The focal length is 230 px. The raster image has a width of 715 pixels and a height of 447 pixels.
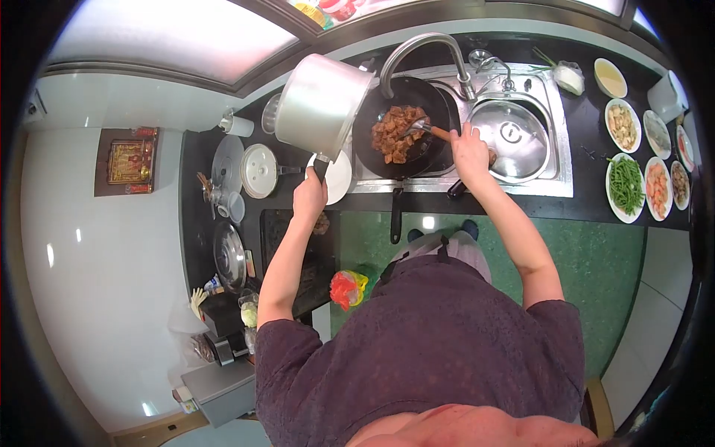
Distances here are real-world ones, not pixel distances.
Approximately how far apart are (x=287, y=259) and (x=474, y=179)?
16.16 inches

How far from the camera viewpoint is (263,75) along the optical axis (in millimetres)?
786

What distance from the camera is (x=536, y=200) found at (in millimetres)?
529

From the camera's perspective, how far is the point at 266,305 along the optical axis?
16.07 inches

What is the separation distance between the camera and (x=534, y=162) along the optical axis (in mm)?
597

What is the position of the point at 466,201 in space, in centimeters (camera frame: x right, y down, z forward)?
(32.2, -6.1, 63.5)

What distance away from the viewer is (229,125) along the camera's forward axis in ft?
3.51

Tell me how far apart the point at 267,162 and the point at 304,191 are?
2.229 ft

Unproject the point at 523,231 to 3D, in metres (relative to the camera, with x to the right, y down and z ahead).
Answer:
(0.290, 0.017, 0.328)

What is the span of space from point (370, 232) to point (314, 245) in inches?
20.17

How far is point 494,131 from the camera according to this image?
0.67 metres

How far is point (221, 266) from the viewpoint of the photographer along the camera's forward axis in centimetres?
144.6

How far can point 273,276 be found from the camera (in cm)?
43.9

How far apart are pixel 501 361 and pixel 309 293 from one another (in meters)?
1.54

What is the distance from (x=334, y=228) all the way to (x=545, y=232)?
161.0 centimetres

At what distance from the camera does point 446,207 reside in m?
0.67

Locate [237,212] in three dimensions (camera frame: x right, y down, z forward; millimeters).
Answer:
(-757, -59, 1284)

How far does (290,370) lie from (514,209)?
17.45 inches
